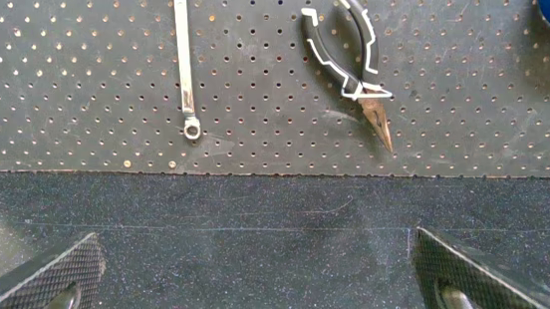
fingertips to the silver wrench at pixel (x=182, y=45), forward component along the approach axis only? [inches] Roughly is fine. It's 10 in.
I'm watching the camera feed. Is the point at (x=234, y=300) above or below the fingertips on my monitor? In the photo, the point at (x=234, y=300) is below the fingertips.
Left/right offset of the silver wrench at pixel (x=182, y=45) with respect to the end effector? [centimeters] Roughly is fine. Roughly 8 cm left for the silver wrench at pixel (x=182, y=45).
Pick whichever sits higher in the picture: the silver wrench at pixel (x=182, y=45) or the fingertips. In the picture, the silver wrench at pixel (x=182, y=45) appears higher than the fingertips.
